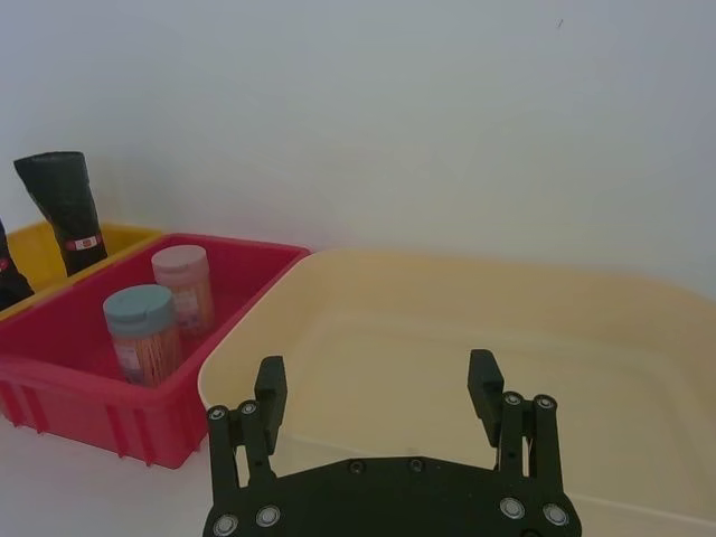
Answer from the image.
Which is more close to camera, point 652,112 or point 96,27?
point 652,112
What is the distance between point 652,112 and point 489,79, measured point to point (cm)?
13
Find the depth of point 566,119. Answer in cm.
35
